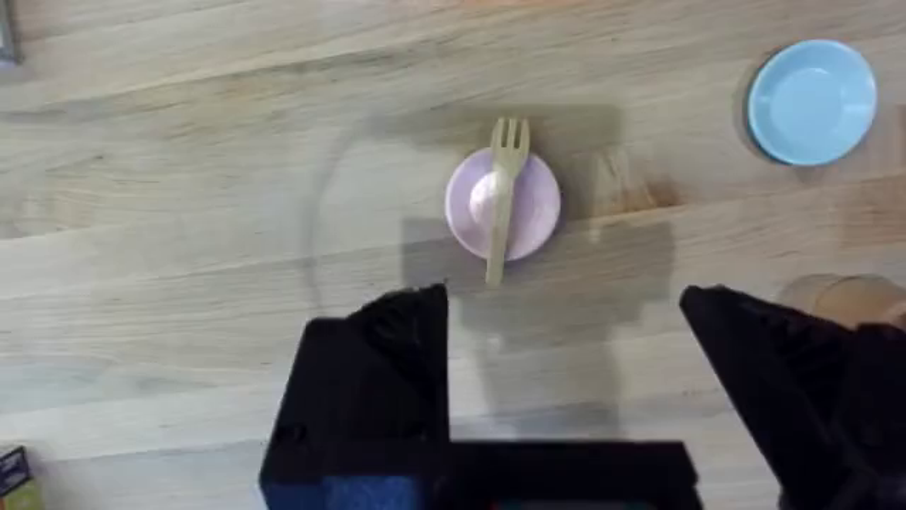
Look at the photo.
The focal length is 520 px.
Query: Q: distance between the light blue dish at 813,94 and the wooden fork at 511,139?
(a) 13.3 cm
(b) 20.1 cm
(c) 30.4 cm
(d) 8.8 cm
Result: b
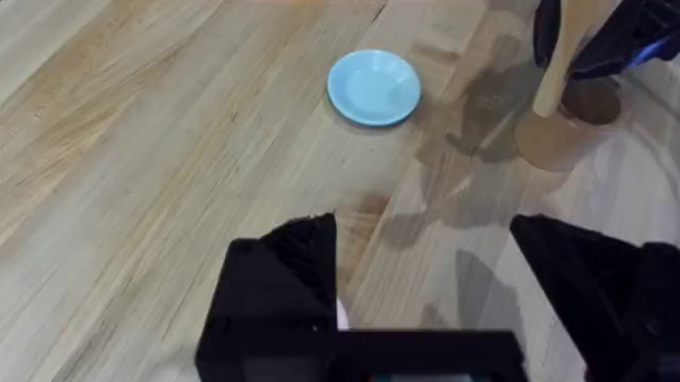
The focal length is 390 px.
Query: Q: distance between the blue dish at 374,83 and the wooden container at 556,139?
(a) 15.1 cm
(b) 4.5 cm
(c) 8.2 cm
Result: a
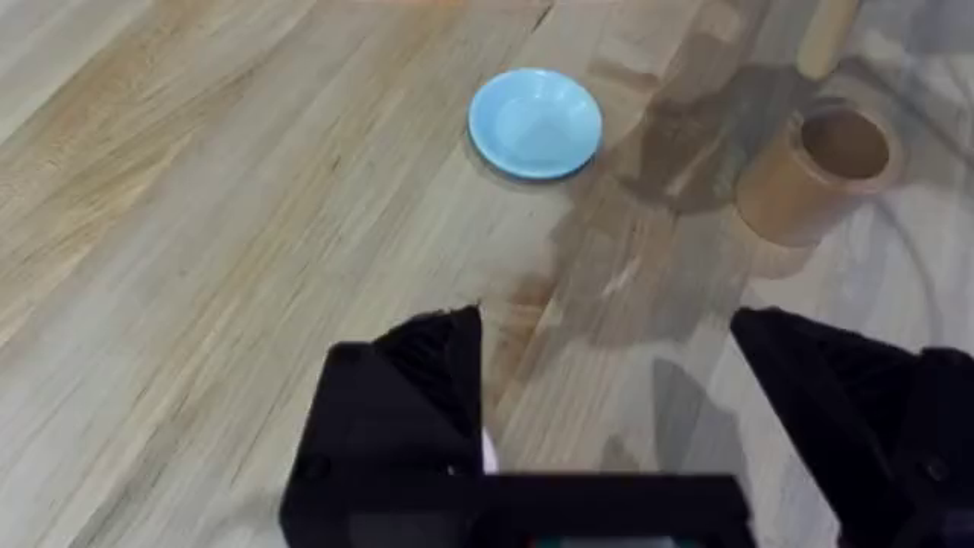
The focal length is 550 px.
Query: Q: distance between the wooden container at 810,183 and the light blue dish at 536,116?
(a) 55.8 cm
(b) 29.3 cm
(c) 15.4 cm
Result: c
